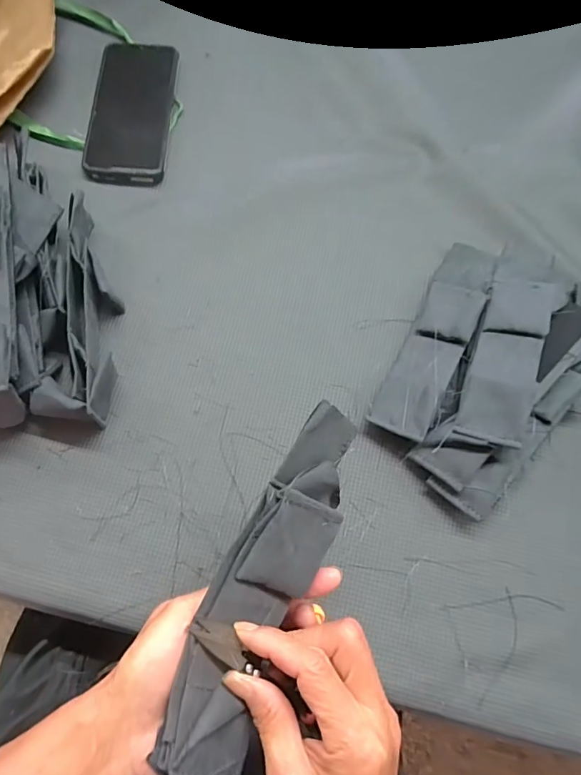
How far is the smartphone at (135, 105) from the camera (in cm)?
47.4
